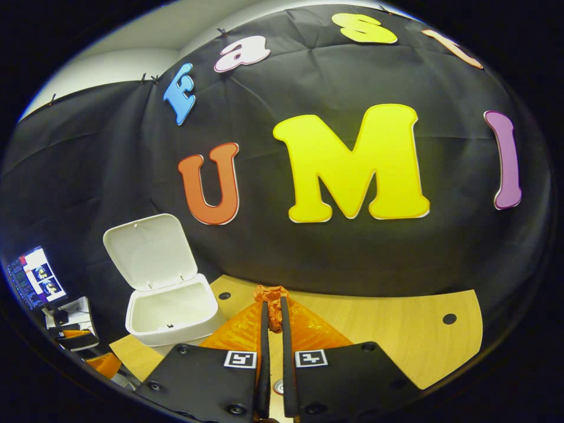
Prompt: Depth-wise, the spot at pixel <423, 178> or the spot at pixel <271, 263>: which comes first?
Response: the spot at pixel <423, 178>

Prompt: distance camera the spot at pixel <262, 355>
Give it in cm.
Response: roughly 5.8 centimetres

Prompt: Find out if the spot at pixel <301, 161> is farther than 90 centimetres from the camera
(yes/no)
Response: no

Prompt: Could you figure out which of the spot at pixel <363, 142> and the spot at pixel <362, 230> is farther away?
Response: the spot at pixel <362, 230>

Prompt: depth of the spot at pixel <340, 259>
Give it in cm.
Response: roughly 48.1 centimetres

Prompt: How far from the spot at pixel <423, 178> is the spot at pixel <301, 161>, in cm?
Response: roughly 29.5 centimetres

